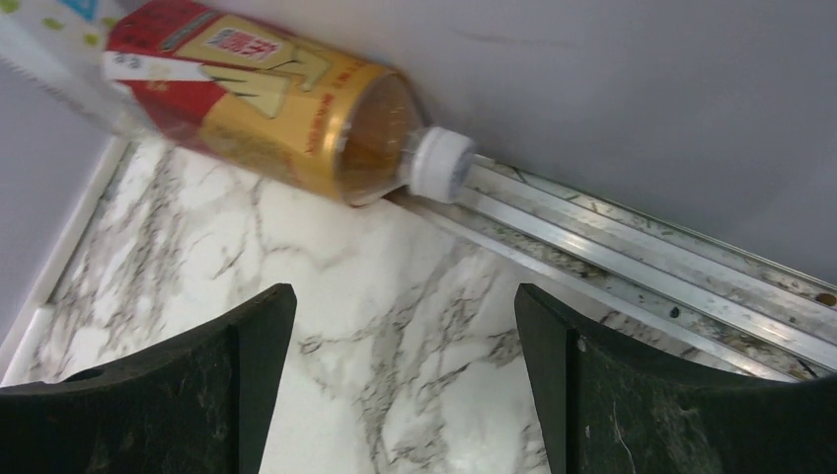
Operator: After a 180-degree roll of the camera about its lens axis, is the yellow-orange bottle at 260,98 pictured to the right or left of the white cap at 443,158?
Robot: right
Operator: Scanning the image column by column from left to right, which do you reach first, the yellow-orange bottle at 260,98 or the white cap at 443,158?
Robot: the yellow-orange bottle
